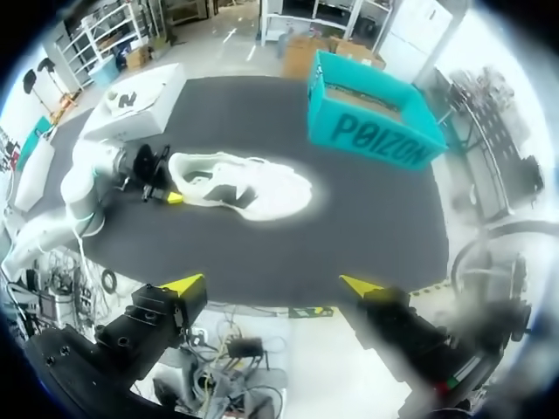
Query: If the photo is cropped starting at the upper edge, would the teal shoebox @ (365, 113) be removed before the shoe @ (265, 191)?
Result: yes
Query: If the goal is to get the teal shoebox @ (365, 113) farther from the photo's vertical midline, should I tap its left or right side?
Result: left
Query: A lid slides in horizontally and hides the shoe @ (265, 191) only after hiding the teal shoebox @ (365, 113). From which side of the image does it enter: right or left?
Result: right
